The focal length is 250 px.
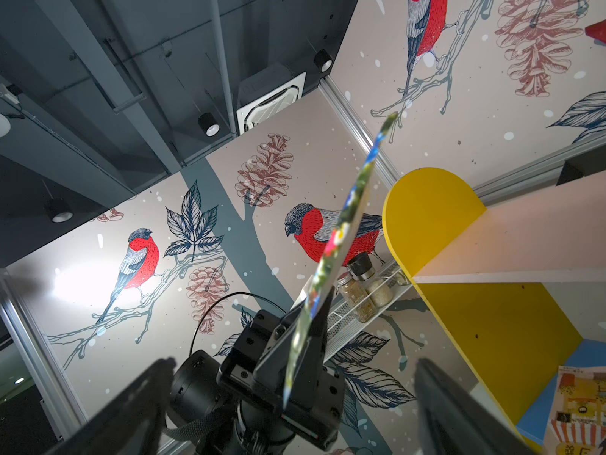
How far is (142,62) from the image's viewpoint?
2376mm

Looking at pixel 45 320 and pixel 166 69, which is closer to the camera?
pixel 45 320

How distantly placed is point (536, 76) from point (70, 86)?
123.52 inches

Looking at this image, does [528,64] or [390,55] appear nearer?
[528,64]

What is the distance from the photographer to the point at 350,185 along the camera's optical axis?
0.826 meters

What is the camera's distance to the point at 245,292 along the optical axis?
0.716m

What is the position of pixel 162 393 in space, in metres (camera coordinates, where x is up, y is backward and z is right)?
(-0.054, -0.088, -0.050)

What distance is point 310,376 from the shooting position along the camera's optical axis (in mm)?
184

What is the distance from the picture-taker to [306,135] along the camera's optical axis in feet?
2.721

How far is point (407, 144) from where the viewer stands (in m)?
0.740

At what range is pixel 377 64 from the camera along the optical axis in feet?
2.217

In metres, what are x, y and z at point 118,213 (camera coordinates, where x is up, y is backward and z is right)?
(0.036, -0.682, -0.516)

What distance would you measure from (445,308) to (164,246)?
2.222 feet

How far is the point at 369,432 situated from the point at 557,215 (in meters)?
0.664

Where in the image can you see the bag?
(338, 236)

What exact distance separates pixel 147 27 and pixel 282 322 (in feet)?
9.698

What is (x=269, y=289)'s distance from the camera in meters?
0.729

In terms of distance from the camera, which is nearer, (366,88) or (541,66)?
(541,66)
